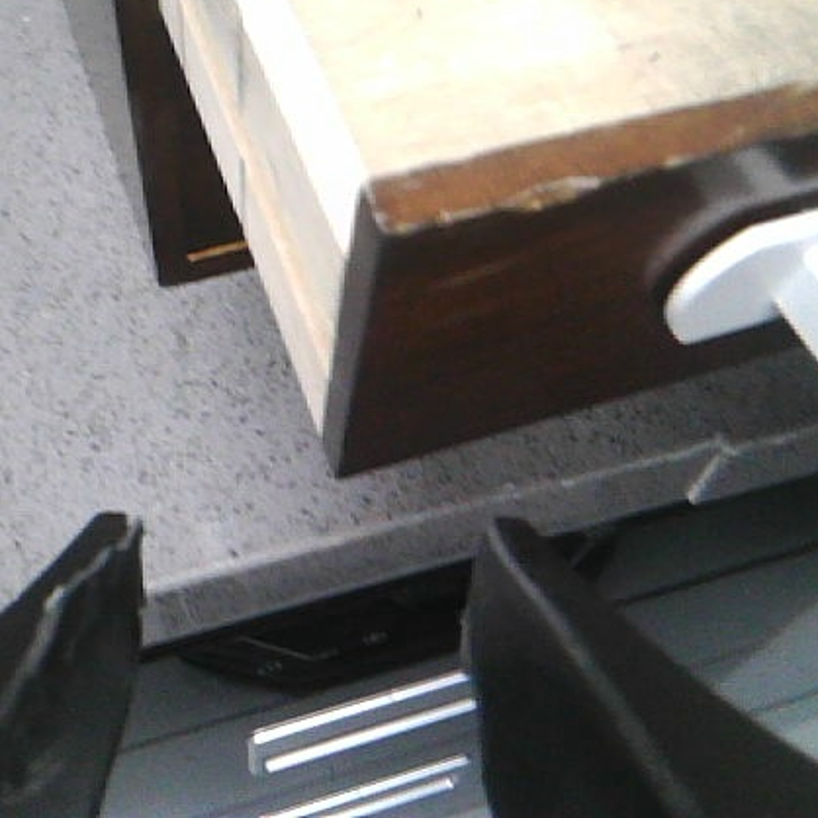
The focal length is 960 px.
The white bracket would vanish from the frame earliest under a pan in which direction, left or right?
Answer: left
If the gripper pulled the white bracket sideways toward itself, which way would the white bracket slide, right or left, from the camera's view?
Answer: left
